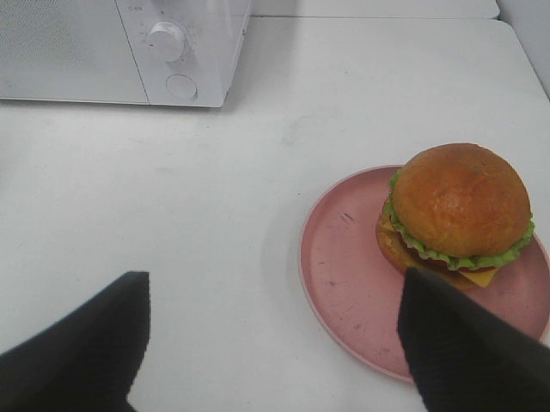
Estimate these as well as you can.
Input: Which way is the pink plate at (352, 287) from the gripper, left or right? Answer in a sentence.
Output: With the gripper as reference, the pink plate at (352, 287) sits to the right.
Input: how much do we translate the arm in the plane perpendicular to the gripper's axis to target the round button at (180, 85)
Answer in a sentence.
Output: Before approaching the round button at (180, 85), the arm must first move 10.1 cm to the left and 0.7 cm up.
Input: Which is closer to the gripper's jaws: the burger at (455, 221), or the microwave at (132, 51)? Answer in a sentence.
Output: The hand is nearer to either the burger at (455, 221) or the microwave at (132, 51), and that one is the burger.
Input: Would the gripper still be short of the pink plate at (352, 287) after advancing 40 cm in the direction it points? Reply YES or NO.
Output: NO
